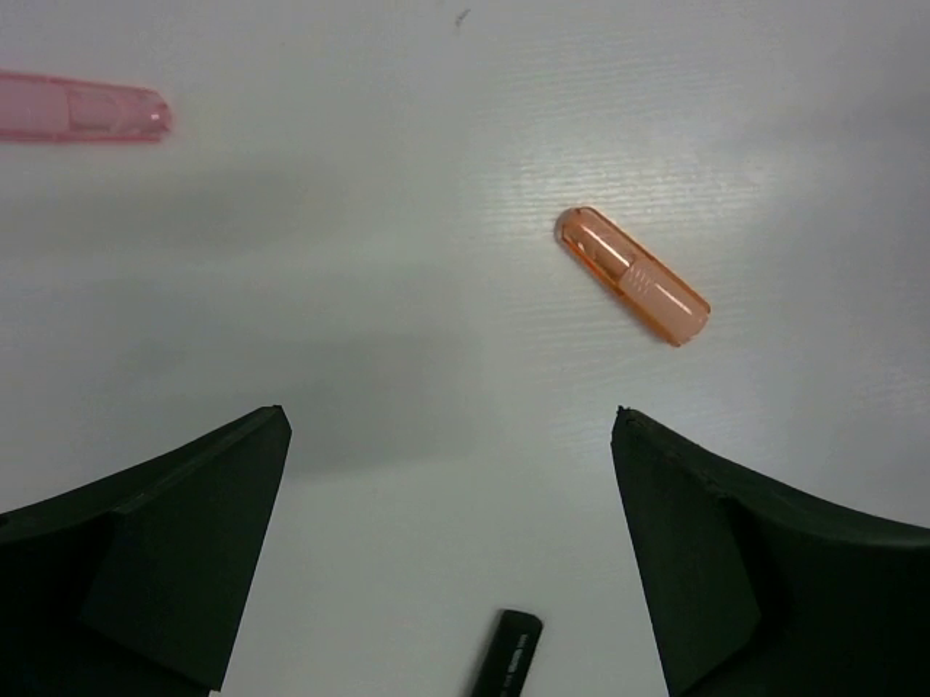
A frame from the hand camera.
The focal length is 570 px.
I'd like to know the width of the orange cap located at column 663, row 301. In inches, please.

Somewhere near 0.9 inches.

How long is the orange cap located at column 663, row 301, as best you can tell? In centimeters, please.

Estimated 8.5 centimeters.

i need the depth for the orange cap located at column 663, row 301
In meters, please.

The depth is 0.269 meters.

